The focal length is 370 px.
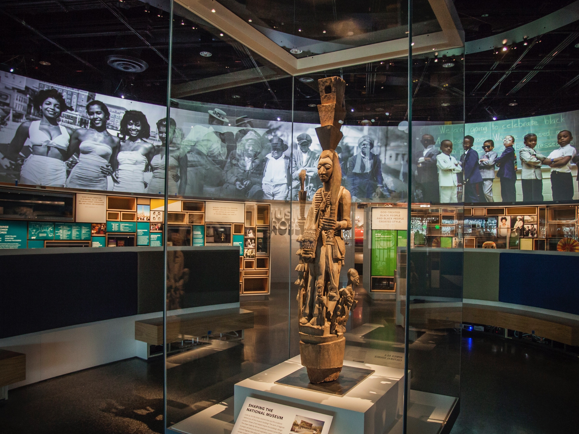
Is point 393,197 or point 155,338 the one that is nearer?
point 393,197

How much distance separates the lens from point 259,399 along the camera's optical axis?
7.61ft

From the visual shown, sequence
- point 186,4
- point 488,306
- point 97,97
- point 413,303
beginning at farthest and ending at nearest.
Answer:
point 97,97 > point 488,306 > point 186,4 > point 413,303

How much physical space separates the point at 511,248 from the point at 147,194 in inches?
277

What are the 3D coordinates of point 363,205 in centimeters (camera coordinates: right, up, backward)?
(65, 10, -321)

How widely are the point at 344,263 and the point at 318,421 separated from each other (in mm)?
1206

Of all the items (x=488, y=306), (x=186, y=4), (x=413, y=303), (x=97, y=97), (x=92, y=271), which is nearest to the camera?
(x=413, y=303)

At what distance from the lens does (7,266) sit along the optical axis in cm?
374

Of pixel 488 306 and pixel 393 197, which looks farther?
pixel 488 306

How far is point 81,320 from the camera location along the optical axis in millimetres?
4259

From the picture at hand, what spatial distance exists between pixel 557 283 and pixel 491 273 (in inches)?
36.3

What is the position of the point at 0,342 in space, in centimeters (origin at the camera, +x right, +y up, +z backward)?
(-281, -124, -372)

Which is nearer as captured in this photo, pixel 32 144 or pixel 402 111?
pixel 402 111

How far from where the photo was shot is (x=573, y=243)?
6.30 meters

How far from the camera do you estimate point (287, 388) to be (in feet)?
8.04

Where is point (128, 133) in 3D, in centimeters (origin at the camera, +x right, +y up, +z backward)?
(-313, 163, -753)

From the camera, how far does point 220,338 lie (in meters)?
2.90

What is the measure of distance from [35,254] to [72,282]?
476 millimetres

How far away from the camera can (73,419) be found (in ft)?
10.3

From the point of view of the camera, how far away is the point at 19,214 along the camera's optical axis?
6.30 m

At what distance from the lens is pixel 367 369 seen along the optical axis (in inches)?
112

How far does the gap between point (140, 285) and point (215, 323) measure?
2271mm

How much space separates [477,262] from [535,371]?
2.06 metres
